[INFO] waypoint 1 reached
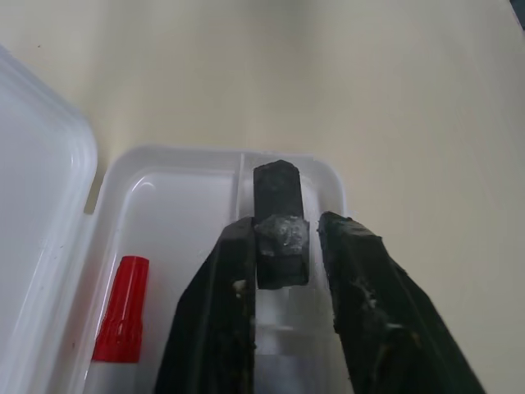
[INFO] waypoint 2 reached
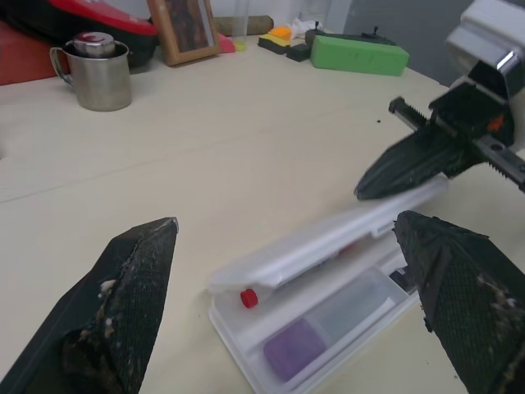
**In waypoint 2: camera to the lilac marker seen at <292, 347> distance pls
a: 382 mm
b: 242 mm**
b

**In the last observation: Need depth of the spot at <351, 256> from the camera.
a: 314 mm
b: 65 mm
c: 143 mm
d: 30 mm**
a

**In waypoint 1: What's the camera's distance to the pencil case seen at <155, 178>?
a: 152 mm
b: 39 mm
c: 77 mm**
a

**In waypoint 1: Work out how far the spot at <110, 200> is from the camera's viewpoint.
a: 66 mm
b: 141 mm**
b

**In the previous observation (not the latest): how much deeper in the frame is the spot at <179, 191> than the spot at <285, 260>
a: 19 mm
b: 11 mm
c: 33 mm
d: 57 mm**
d

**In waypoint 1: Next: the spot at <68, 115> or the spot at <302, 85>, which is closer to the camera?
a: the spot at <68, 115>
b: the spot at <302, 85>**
a

